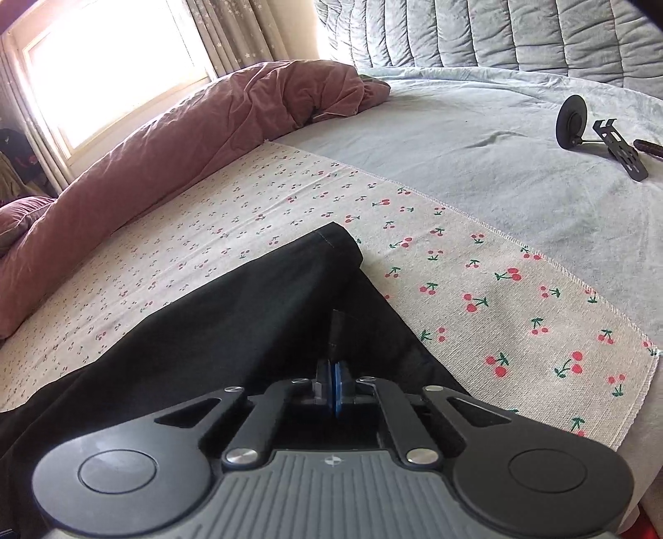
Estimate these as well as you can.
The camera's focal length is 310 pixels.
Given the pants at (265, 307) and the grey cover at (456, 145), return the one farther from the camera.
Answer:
the grey cover
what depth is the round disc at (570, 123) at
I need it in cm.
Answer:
approximately 25.3 centimetres
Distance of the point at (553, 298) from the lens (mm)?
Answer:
approximately 150 millimetres
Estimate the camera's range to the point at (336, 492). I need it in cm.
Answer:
approximately 4.4 centimetres
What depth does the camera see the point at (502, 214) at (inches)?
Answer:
approximately 8.7 inches
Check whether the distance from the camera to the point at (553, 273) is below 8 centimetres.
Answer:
no
